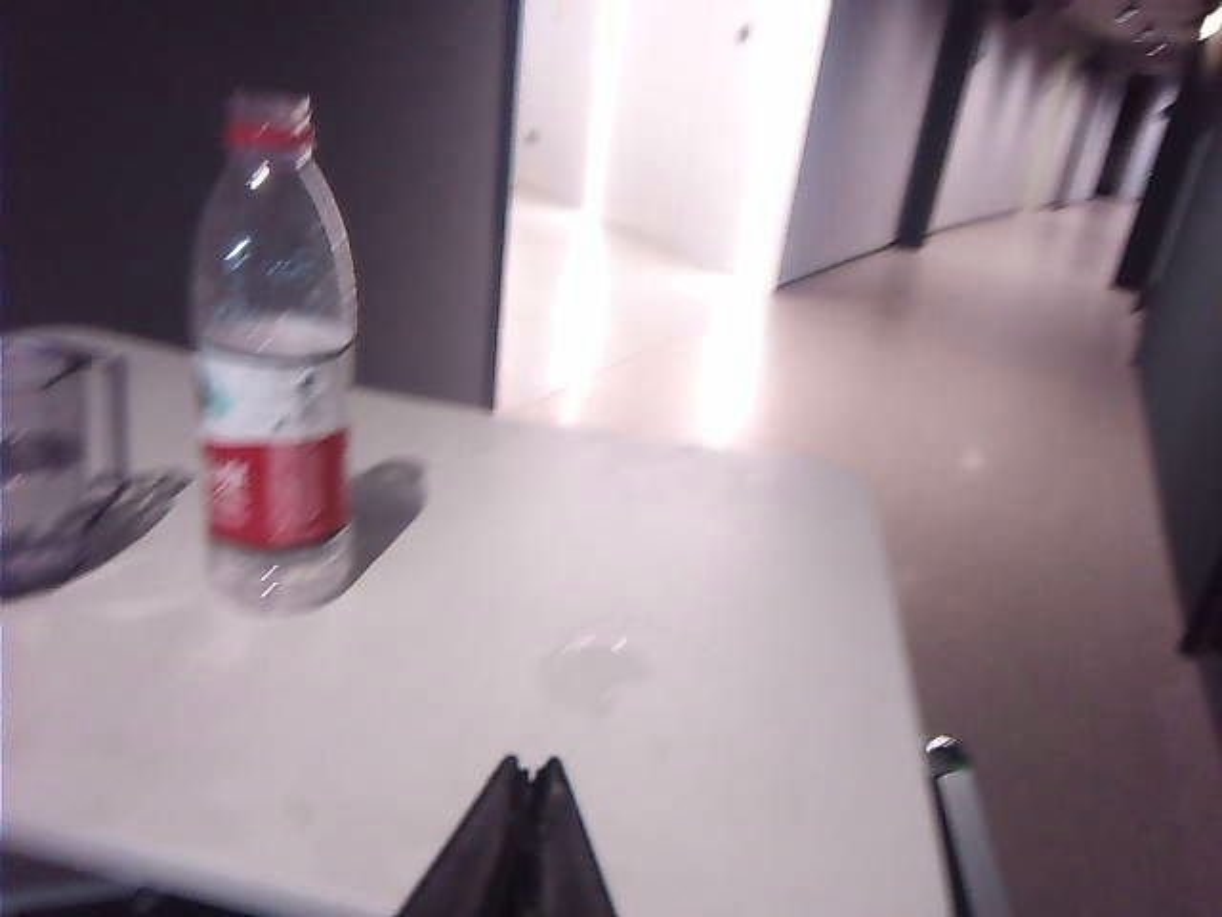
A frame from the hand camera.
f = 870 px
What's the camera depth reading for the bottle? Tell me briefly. From where the picture was taken, the bottle is about 36 centimetres away.
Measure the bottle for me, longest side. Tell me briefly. A ruler laid along the bottle would read about 23 centimetres.
